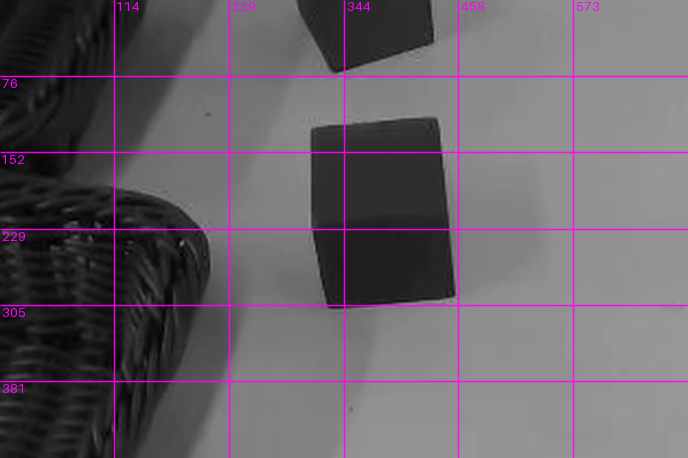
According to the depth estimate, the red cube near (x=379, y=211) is 463 millimetres from the camera.
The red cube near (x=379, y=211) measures 48 millimetres across.
